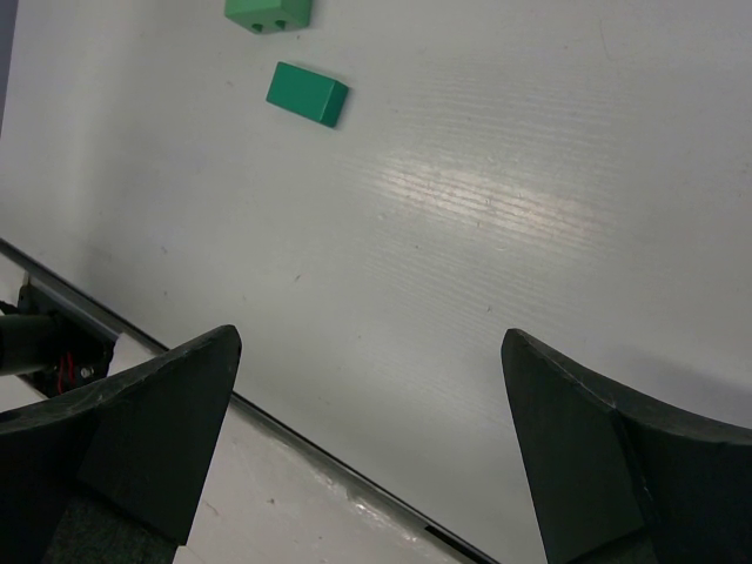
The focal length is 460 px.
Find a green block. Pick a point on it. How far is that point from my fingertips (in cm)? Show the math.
Where the fingertips would meet: pixel (368, 338), depth ≈ 14.9 cm
Green block: pixel (314, 96), depth ≈ 31.4 cm
Ahead = object depth − fingertip depth = 31.4 − 14.9 = 16.5 cm
Right of the fingertips ≈ -4.4 cm
Down from the fingertips ≈ -14.3 cm
Total distance = √(ahead² + right² + down²) = √(16.5² + (-4.4)² + (-14.3)²) = 22.3 cm
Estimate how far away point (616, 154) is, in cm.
23.2
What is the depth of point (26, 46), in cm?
57.3
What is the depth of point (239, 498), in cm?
36.4
